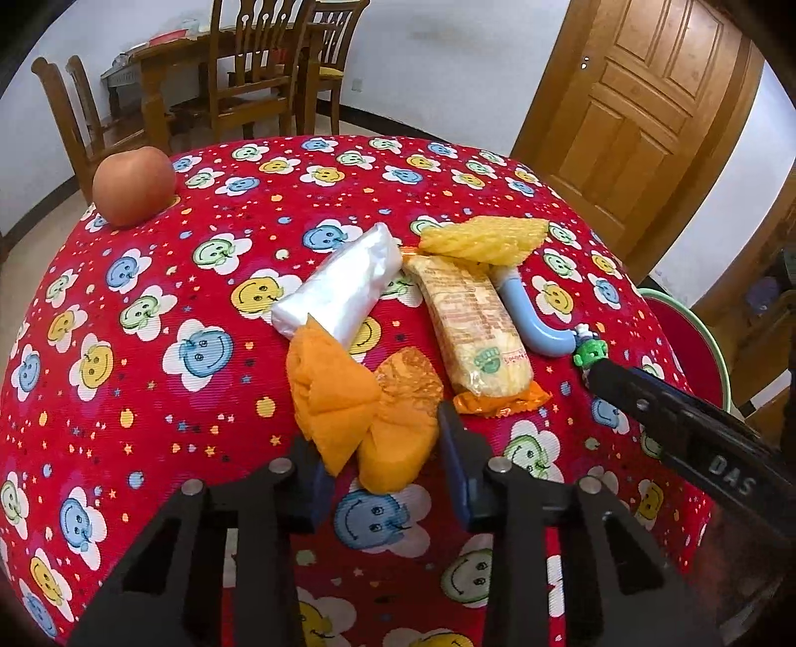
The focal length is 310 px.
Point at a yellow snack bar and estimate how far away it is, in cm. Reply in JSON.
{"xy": [473, 328], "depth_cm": 13.5}
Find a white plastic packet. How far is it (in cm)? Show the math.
Location: (344, 288)
Edges: (320, 265), (366, 316)
Apparent size = √((366 - 320)² + (316 - 265)²) = 69 px
Actual size ≈ 3.1 cm
Distance = focal length · actual size / apparent size = 310 · 3.1 / 69 = 13.9 cm
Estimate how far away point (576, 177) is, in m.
1.349
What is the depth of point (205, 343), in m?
0.127
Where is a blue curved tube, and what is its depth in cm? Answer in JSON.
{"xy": [527, 318], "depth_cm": 15.6}
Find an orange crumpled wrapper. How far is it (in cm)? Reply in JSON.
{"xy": [365, 403], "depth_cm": 9.7}
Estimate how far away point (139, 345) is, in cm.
11.7
